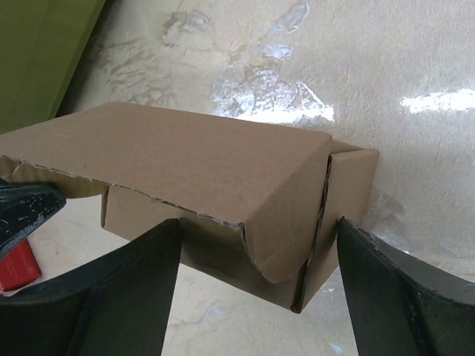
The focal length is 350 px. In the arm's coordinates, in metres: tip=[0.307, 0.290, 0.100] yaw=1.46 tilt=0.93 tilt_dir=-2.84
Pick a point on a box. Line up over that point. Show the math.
Box: pixel (258, 192)
Going straight down, the gripper lands at: (259, 226)
Offset right in the image ≈ 0.026 m
Offset up in the image ≈ 0.019 m
Image right, in the arm's axes = (cos(yaw), sin(yaw)) = (cos(1.46), sin(1.46)) = (0.111, 0.994)
Image up, in the arm's axes = (-sin(yaw), cos(yaw)) = (-0.994, 0.111)
Move = offset right × image right + offset up × image up = 0.026 × (0.111, 0.994) + 0.019 × (-0.994, 0.111) = (-0.016, 0.028) m
New position = tip + move = (0.307, 0.290) + (-0.016, 0.028) = (0.291, 0.318) m
Distance to move = √((-0.016)² + 0.028²) = 0.032 m
Lined up already (within 0.02 m)? 0.032 ≥ 0.02, so no
